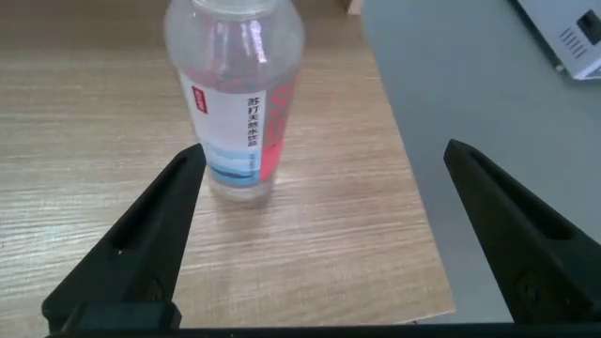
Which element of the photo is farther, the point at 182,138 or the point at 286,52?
the point at 182,138

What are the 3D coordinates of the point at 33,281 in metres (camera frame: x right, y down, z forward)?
(-0.189, 0.081, 0.215)

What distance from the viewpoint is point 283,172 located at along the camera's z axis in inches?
11.34

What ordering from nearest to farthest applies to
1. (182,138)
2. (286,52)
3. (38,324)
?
(286,52)
(38,324)
(182,138)

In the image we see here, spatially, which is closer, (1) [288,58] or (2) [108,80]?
(1) [288,58]

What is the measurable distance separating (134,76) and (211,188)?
0.467 ft

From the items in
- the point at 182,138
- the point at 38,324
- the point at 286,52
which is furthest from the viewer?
the point at 182,138

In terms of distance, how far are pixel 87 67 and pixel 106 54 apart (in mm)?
22

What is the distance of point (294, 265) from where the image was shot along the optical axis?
0.257m

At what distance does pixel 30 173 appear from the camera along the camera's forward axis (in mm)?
244

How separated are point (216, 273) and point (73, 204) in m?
0.126

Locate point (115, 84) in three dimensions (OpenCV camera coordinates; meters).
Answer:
(-0.177, -0.080, 0.293)

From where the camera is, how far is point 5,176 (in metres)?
0.239

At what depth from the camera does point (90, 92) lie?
285 mm

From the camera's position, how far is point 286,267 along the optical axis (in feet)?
0.838

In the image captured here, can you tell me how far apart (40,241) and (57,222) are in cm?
1.6

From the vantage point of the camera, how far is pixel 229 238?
10.06 inches

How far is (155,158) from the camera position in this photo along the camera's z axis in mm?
271

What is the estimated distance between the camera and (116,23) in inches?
12.74

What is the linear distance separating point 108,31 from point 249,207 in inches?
9.53

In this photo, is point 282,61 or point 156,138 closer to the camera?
point 282,61

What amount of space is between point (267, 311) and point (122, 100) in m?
0.232

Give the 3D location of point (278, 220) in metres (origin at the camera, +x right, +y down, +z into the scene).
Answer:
(-0.018, 0.046, 0.270)
